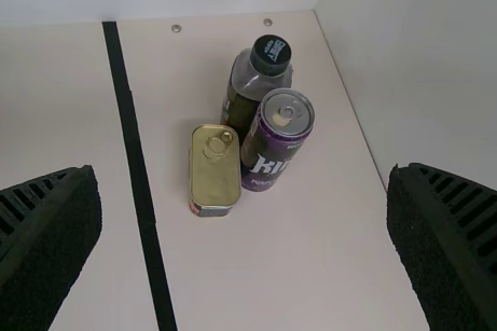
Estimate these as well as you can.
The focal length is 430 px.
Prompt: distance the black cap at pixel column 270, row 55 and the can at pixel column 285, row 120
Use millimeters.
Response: roughly 67mm

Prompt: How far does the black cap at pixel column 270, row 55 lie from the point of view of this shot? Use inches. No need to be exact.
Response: That's 16in.

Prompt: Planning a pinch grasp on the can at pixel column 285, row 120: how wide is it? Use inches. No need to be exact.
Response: The can at pixel column 285, row 120: about 2in.

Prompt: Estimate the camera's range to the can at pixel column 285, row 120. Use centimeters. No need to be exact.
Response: Somewhere near 41cm.

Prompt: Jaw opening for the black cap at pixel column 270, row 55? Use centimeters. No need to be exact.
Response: Around 4cm, I'd say.

